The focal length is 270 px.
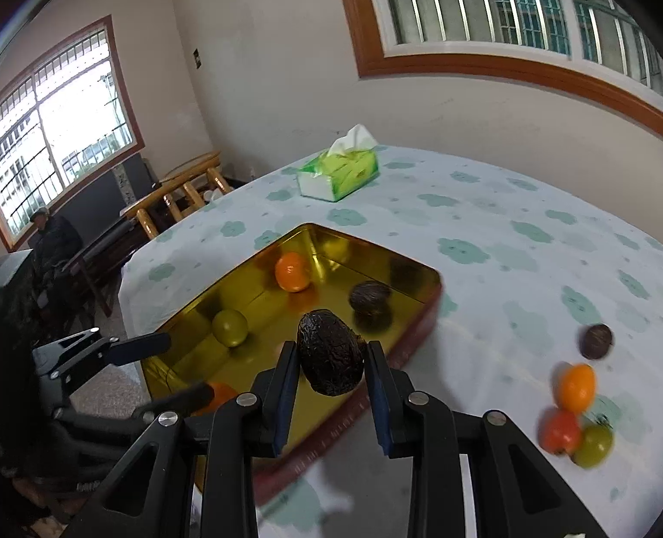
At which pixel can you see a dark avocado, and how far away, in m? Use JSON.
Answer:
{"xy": [331, 353], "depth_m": 0.104}

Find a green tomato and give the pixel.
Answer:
(596, 444)

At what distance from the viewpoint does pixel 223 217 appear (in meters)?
0.497

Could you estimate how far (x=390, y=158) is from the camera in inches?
23.04

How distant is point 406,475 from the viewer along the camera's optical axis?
13.2 cm

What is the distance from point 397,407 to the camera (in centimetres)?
7.0

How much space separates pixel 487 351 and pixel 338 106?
3.671ft

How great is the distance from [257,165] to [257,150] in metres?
0.144

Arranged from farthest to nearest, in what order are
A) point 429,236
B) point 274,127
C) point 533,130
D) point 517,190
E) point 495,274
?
point 274,127, point 533,130, point 517,190, point 429,236, point 495,274

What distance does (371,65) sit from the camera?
2.438 ft

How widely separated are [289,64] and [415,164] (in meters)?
1.005

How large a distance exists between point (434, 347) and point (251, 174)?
85.71 inches

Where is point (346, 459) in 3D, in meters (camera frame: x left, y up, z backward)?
(-0.011, -0.132, -0.150)

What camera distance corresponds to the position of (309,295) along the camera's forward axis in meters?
0.281

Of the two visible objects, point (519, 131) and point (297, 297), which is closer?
point (297, 297)

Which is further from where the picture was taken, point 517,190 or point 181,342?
point 517,190

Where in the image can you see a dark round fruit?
(595, 342)

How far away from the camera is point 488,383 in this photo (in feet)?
0.551

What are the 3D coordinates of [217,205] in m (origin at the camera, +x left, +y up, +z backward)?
(0.260, 0.146, -0.556)

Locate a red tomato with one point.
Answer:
(560, 430)

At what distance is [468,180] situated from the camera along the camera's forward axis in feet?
1.448

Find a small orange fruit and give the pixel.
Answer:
(577, 386)
